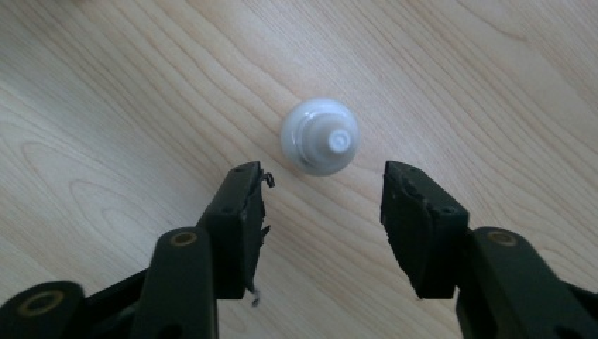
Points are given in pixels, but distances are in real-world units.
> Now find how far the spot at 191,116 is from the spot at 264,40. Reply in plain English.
The actual distance between the spot at 264,40 and the spot at 191,116 is close to 5 cm.
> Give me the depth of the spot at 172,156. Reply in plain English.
The camera is separated from the spot at 172,156 by 16 cm.
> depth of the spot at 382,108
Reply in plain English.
The distance between the lens and the spot at 382,108 is 17 cm.
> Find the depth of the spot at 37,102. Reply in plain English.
The spot at 37,102 is at a depth of 15 cm.
